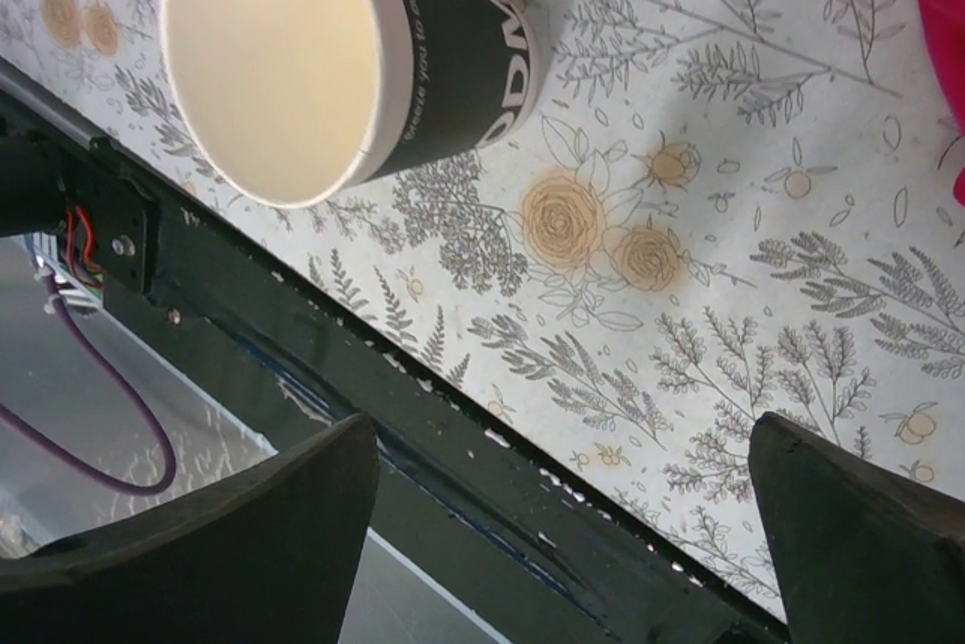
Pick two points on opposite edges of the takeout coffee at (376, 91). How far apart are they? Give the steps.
True size ≈ 12.5 cm
Edges: (173, 91), (533, 91)
Apparent size = 533 − 173 = 360 px
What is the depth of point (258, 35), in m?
0.193
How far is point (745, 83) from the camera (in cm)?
23.0
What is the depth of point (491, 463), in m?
0.344
